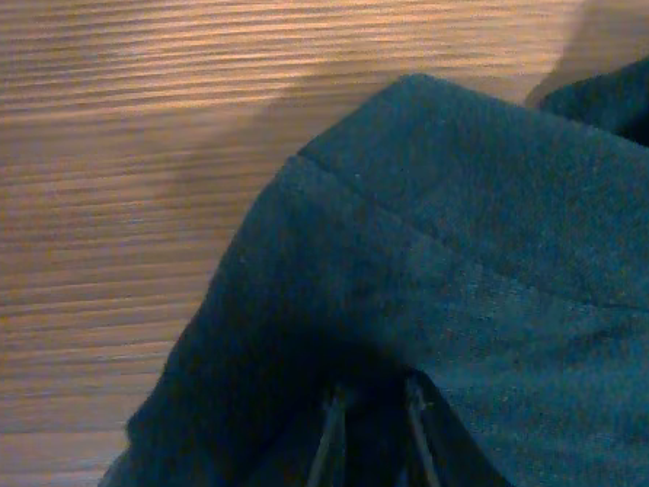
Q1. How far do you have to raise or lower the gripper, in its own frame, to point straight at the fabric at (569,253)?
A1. Go 2.3 centimetres up.

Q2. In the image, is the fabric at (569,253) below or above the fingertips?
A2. In the image, the fabric at (569,253) is above the fingertips.

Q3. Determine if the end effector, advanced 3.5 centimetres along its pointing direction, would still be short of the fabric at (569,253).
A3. no

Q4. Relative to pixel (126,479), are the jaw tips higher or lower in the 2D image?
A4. In the 2D image, the jaw tips appear higher than pixel (126,479).

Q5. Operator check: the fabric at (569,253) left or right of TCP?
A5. My answer: right.

